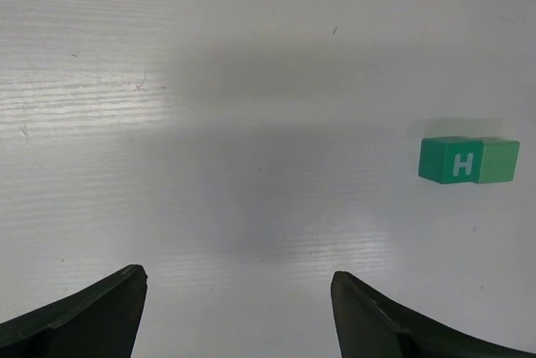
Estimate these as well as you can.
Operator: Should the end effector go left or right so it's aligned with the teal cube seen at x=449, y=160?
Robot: With the gripper as reference, the teal cube seen at x=449, y=160 sits to the right.
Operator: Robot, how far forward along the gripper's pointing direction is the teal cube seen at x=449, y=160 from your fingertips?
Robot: The gripper's remaining advance to be level with the teal cube seen at x=449, y=160 is 128 mm.
